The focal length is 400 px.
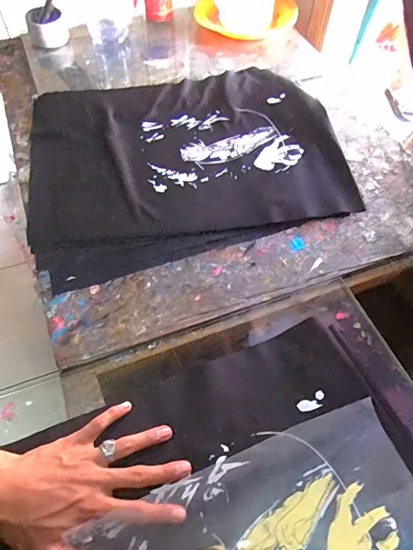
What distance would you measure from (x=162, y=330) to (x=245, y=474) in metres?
0.19

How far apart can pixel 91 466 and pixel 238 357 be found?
20.0cm

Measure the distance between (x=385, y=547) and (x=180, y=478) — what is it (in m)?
0.20

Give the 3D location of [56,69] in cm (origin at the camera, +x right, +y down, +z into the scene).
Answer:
(-31.3, -42.8, 84.0)

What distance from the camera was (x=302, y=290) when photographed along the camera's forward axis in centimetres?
54.2

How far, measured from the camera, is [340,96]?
0.77 m

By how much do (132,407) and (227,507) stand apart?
5.57 inches

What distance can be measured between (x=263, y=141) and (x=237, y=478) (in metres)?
0.52

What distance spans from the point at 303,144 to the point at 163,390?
45.6 centimetres

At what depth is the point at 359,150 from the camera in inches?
26.98

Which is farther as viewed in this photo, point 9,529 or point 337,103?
point 337,103

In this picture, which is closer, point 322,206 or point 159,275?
point 159,275

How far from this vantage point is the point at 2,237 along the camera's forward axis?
132.5 centimetres

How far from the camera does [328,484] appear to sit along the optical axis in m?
0.41

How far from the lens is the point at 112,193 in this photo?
0.61 metres

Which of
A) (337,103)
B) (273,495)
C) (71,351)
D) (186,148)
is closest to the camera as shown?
(273,495)

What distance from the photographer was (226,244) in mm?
576

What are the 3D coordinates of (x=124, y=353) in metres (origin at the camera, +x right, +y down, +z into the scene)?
(-0.099, 0.094, 0.486)

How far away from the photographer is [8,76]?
772mm

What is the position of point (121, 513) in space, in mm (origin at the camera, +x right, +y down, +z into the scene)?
(-81, 225, 381)

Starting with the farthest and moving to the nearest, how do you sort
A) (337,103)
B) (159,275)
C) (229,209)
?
(337,103) → (229,209) → (159,275)

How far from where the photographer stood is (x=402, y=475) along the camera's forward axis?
407 millimetres

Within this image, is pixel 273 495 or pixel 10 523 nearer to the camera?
pixel 10 523
